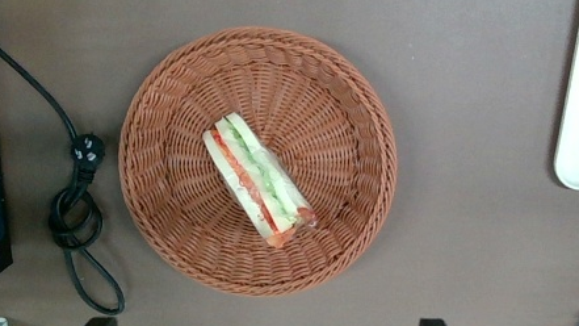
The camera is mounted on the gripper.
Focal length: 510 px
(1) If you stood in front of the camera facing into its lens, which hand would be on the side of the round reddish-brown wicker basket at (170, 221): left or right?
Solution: right
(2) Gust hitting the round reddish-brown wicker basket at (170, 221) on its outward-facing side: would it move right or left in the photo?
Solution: right
